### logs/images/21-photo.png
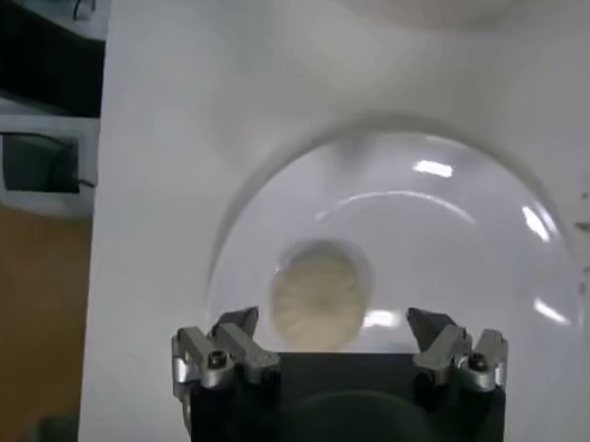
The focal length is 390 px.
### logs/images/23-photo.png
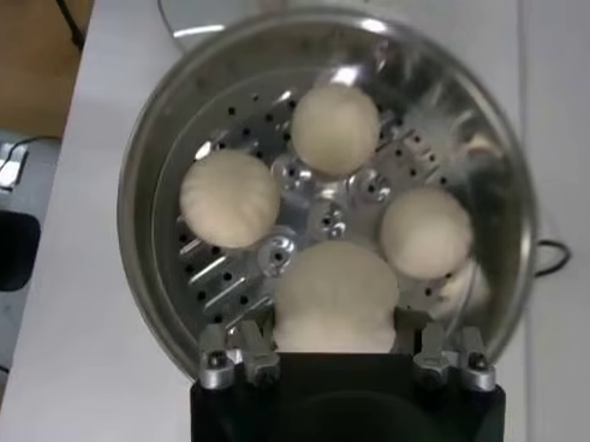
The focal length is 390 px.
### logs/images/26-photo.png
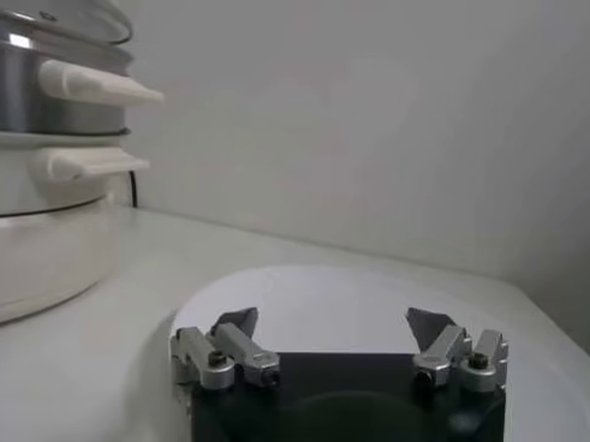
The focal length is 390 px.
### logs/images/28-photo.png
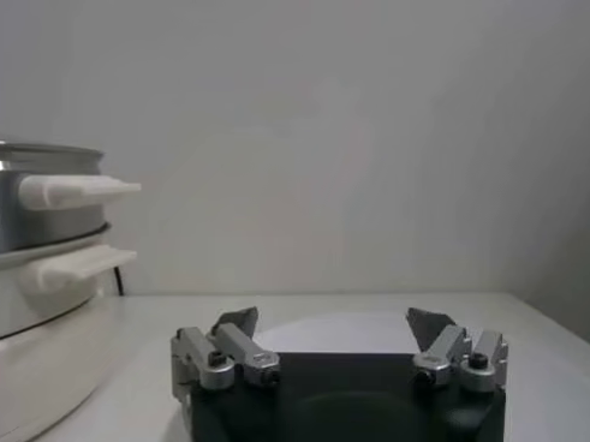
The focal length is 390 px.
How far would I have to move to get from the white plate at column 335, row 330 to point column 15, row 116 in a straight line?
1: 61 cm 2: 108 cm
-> 1
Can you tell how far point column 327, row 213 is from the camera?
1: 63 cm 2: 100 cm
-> 1
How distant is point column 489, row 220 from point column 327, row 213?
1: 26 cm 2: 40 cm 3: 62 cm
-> 1
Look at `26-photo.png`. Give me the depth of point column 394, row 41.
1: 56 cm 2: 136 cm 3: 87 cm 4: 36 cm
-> 1
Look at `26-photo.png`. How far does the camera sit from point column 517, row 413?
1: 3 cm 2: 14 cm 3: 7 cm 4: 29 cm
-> 4
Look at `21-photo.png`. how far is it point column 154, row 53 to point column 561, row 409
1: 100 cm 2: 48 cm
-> 2
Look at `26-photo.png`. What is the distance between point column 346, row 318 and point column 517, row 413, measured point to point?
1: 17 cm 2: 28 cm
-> 1
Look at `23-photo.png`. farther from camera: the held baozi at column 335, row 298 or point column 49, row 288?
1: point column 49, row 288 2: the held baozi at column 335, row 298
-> 1
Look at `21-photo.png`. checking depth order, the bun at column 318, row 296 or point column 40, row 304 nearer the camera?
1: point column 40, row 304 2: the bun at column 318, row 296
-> 2
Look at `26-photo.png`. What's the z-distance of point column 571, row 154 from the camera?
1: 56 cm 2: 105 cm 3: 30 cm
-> 1
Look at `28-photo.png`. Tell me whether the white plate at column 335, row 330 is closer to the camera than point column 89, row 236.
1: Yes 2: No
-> 2
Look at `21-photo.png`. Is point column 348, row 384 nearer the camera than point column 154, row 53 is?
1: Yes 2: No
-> 1
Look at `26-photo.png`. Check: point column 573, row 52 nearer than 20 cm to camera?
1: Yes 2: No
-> 2
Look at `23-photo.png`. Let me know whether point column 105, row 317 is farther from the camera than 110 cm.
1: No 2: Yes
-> 1
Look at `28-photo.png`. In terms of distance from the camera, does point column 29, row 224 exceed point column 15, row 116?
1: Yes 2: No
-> 2
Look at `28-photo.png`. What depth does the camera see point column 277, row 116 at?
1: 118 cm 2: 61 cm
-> 2
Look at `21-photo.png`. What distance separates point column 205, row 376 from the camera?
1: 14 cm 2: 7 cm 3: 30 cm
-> 1
